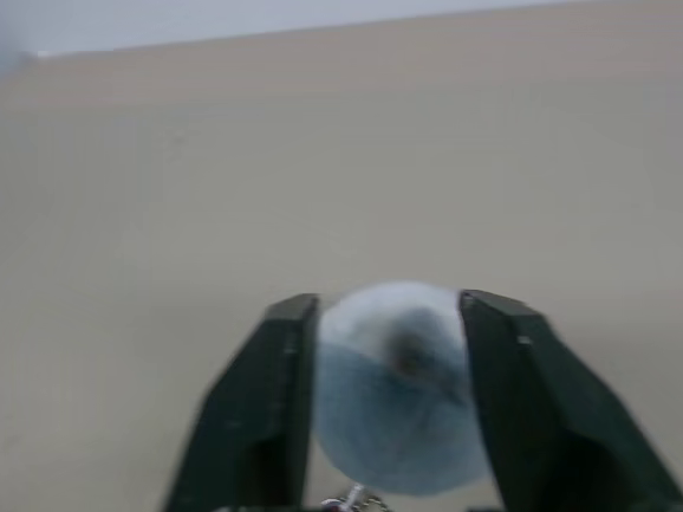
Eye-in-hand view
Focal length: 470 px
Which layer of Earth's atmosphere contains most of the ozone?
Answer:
The stratosphere
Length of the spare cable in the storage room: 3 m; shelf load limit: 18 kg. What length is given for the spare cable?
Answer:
3 m
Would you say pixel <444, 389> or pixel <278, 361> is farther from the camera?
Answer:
That's pixel <444, 389>.
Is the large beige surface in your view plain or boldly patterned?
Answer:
Plain
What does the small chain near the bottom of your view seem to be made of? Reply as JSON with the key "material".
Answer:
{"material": "metal"}
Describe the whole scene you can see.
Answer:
Your two dark gripper fingers reach in from the bottom, with a rounded, pale grey-blue object between them. A bit of metal chain shows below it. Behind is a mostly bare beige surface, with a pale bluish strip along the top.
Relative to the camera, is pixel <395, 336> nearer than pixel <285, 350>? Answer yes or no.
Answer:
No.
